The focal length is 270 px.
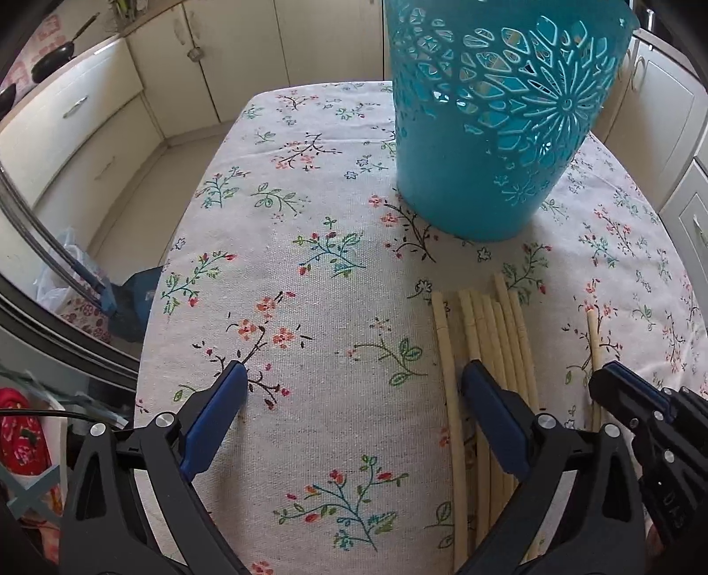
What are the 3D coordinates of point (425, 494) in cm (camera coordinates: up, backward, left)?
(-8.6, -8.6, -3.0)

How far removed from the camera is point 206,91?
82.0 centimetres

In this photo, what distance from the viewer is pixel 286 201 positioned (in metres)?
0.169

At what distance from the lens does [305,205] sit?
0.168 metres

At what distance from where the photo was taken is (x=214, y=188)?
0.594 feet

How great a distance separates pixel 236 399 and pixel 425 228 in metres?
0.135

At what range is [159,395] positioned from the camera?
0.108m

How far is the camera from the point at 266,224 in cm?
16.0

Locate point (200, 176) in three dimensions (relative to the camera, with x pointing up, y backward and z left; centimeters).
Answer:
(44.2, -89.8, 60.6)

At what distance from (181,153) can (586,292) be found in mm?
1486

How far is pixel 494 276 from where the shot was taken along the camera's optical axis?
137 mm

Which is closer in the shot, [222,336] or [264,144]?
[222,336]

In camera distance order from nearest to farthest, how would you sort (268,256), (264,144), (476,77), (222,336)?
1. (476,77)
2. (222,336)
3. (268,256)
4. (264,144)

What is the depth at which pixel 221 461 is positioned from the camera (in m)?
0.094

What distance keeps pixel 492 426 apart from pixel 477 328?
5.4 cm

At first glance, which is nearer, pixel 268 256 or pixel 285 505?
pixel 285 505

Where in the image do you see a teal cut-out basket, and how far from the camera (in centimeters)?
(486, 132), 8.6 centimeters

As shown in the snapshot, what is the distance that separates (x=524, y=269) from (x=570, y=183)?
13.7 cm
